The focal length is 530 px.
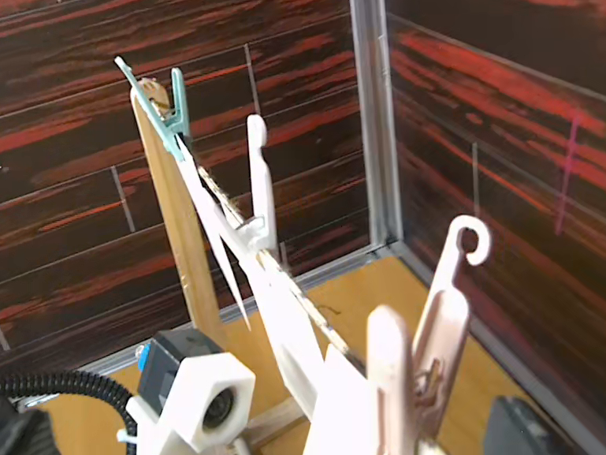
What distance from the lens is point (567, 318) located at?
638 millimetres

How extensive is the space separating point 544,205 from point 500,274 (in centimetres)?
15.8

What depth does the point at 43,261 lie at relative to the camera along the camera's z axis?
78.6 cm

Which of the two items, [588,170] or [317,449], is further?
[588,170]

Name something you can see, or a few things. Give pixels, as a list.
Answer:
- pink clothespin (404, 401)

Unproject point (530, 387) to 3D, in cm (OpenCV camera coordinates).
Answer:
(28.2, 17.9, 73.5)

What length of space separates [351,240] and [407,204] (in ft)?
0.444

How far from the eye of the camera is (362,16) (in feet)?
2.565

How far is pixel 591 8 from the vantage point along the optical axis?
0.444 meters

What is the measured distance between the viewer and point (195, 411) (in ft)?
0.833

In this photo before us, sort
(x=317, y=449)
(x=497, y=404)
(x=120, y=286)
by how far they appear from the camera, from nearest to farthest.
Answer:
1. (x=497, y=404)
2. (x=317, y=449)
3. (x=120, y=286)

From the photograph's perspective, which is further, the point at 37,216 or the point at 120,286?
the point at 120,286

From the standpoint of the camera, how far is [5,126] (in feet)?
2.194

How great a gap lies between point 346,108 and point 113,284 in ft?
1.521

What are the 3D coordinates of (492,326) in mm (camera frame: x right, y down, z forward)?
(264, 122, 810)

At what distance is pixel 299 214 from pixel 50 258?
0.408 meters

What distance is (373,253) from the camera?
3.254 ft

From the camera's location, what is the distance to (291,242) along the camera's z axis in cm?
96.0
